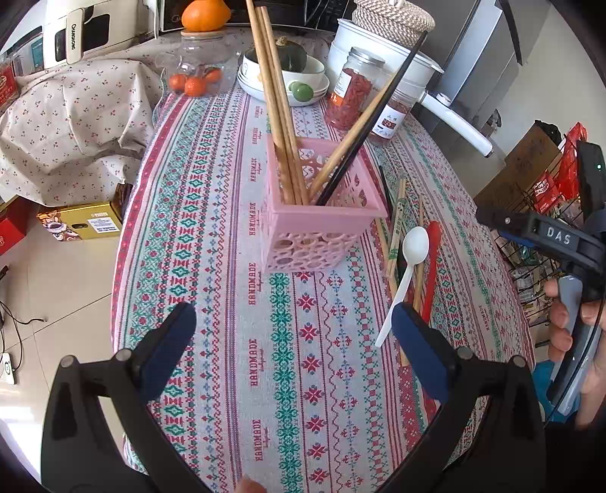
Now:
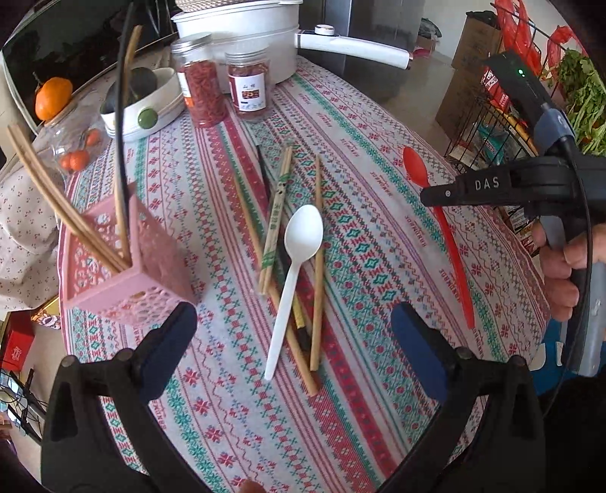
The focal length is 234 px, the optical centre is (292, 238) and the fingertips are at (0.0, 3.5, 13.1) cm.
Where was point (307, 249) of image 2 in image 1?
[418, 257]
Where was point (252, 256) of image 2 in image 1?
[377, 248]
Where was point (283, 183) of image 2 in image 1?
[402, 204]
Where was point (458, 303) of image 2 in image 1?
[487, 331]
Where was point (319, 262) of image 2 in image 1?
[420, 270]
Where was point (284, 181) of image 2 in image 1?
[402, 203]
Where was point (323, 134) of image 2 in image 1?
[423, 180]
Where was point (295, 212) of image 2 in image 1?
[410, 228]
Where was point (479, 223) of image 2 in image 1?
[504, 286]
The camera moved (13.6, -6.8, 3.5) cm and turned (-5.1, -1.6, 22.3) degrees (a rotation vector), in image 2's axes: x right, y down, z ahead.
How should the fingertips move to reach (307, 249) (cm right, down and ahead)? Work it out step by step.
In image 1: (418, 257)
Lens distortion: too large to triangulate
Depth ~ 21.1 cm
Right of the camera = (x - centre x) * depth / focal length = (307 - 292) * 21.1 / 234 = 1.4 cm
Down from the camera = (y - centre y) * depth / focal length = (249 - 238) * 21.1 / 234 = 1.0 cm
Offset = (right, down, depth) - fingertips = (1.4, 1.0, 21.1) - (0.0, 3.5, 13.1) = (1.4, -2.5, 8.0) cm
Between the fingers? no
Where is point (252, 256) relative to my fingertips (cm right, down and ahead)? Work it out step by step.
In image 1: (377, 248)
Lens distortion: small
Without the rotation = (377, 248) rotated by (5.1, 1.6, -22.3) degrees = (378, 193)
Disparity in x = 378 - 252 = 126 px
Pixels from centre = 378 - 292 = 86 px
Depth = (focal length * move right - pixels from centre * move ahead) / disparity = (234 * 13.6 - 86 * 3.5) / 126 = (3182.4 - 301) / 126 = 2881.4 / 126 = 22.9 cm
Right of the camera = (x - centre x) * depth / focal length = (252 - 292) * 22.9 / 234 = -3.9 cm
Down from the camera = (y - centre y) * depth / focal length = (256 - 238) * 22.9 / 234 = 1.8 cm
Offset = (right, down, depth) - fingertips = (-3.9, 1.8, 22.9) - (0.0, 3.5, 13.1) = (-3.9, -1.7, 9.8) cm
Between the fingers? no
